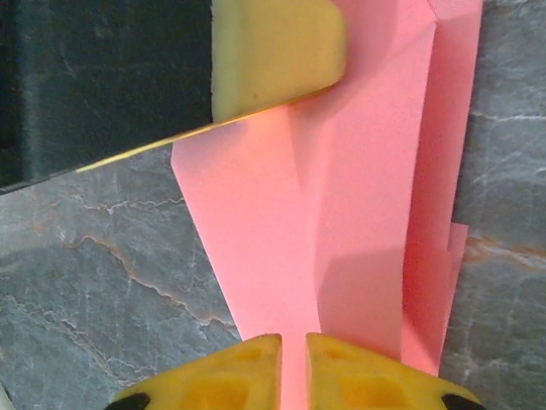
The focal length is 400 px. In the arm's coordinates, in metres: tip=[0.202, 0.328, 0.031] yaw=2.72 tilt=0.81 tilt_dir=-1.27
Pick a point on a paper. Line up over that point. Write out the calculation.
Paper: at (297, 191)
Where the gripper would land: (326, 340)
Error right in the picture ≈ 0.000 m
Error up in the picture ≈ 0.038 m
Picture right, in the arm's axes = (cos(yaw), sin(yaw)) = (cos(2.72), sin(2.72)) = (-0.912, 0.409)
Picture up, in the arm's axes = (-sin(yaw), cos(yaw)) = (-0.409, -0.912)
Move = error right · picture right + error up · picture up = 0.000 · (-0.912, 0.409) + 0.038 · (-0.409, -0.912) = (-0.016, -0.035) m
Goal = tip + move = (0.202, 0.328) + (-0.016, -0.035) = (0.186, 0.293) m
Length of the move = √((-0.016)² + (-0.035)²) = 0.038 m
Already lined up (within 0.02 m)? 0.038 ≥ 0.02, so no
